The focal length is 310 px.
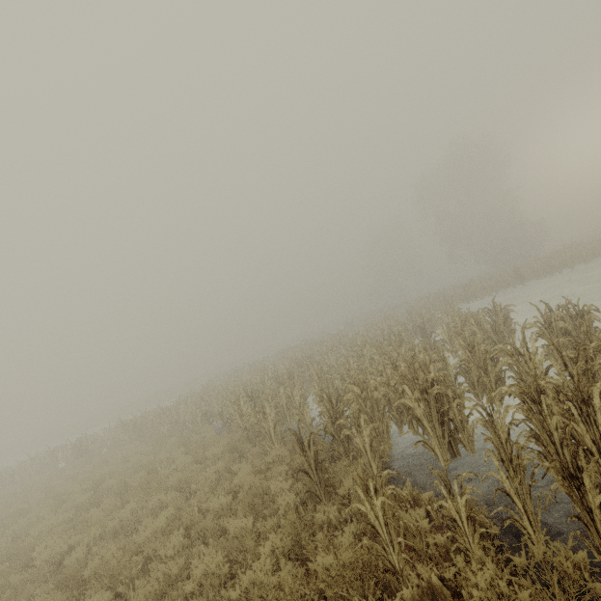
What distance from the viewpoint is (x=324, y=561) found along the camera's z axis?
13.4 feet

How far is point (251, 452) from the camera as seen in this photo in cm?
989

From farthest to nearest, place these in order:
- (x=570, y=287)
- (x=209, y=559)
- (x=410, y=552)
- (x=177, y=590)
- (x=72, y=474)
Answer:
(x=570, y=287)
(x=72, y=474)
(x=177, y=590)
(x=209, y=559)
(x=410, y=552)

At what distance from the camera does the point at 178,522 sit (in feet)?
22.9

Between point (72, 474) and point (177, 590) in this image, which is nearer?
point (177, 590)

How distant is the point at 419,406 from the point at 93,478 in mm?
14286

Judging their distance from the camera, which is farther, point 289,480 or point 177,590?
point 289,480

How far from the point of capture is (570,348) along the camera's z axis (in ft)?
25.7

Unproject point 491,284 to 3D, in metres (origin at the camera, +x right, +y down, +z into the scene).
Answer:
(17.01, -1.46, 27.73)

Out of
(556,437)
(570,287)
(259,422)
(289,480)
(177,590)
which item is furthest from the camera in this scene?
(570,287)

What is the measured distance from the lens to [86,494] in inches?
468

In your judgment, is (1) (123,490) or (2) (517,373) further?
(1) (123,490)

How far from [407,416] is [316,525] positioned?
8.37 ft

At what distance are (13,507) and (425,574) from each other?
18.7 meters

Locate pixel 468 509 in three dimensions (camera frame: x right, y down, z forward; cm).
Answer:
(221, 276, 411)

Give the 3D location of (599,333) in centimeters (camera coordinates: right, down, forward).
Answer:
(531, 58, 555)

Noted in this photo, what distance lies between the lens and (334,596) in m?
3.68

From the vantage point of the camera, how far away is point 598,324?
1124cm

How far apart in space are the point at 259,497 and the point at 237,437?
17.5 feet

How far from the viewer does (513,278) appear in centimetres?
2770

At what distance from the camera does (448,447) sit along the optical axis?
6.25m
